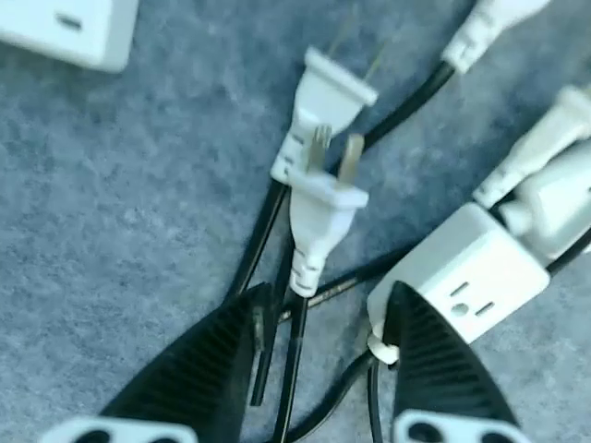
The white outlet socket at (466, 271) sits 11.6 cm from the camera.
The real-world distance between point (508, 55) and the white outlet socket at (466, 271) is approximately 6.8 cm.
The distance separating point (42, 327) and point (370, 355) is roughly 11.8 cm.
